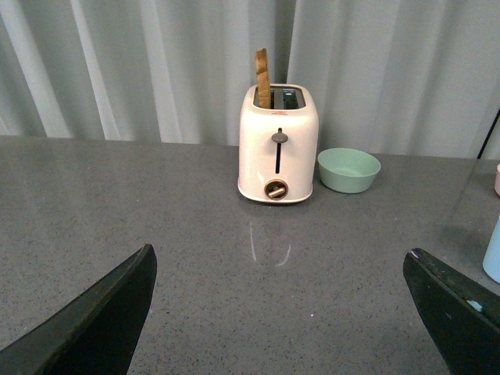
In the wrist camera image, pointing straight at the blue cup at pixel (492, 258) requires the gripper to move down.
In the gripper's forward direction, the gap from the tips to the blue cup at pixel (492, 258) measures 24 cm.
Seen from the wrist camera, the blue cup at pixel (492, 258) is offset from the fingertips by 32 cm to the right.
